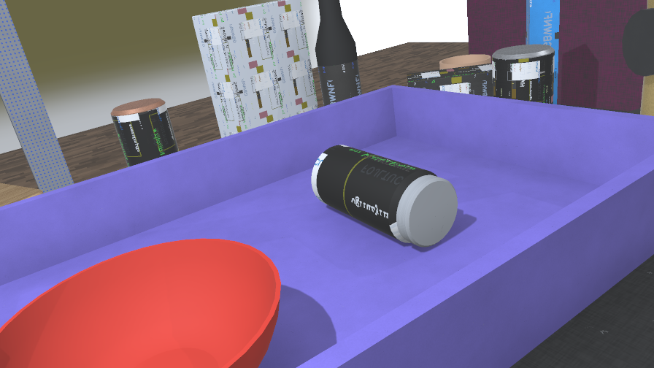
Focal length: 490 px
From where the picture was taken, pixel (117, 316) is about thirty-five centimetres away.
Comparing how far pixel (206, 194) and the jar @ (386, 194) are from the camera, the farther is pixel (206, 194).
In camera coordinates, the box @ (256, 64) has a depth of sixty-eight centimetres.
